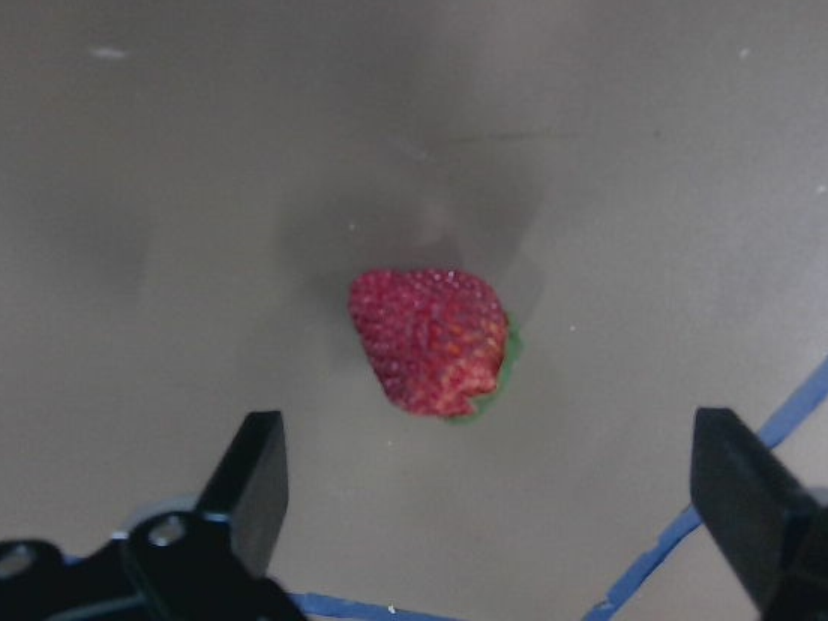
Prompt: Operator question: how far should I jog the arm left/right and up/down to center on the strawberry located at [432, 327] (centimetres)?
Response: Left: 1.2 centimetres and up: 2.5 centimetres.

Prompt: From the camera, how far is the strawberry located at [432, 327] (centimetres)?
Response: About 15.2 centimetres.

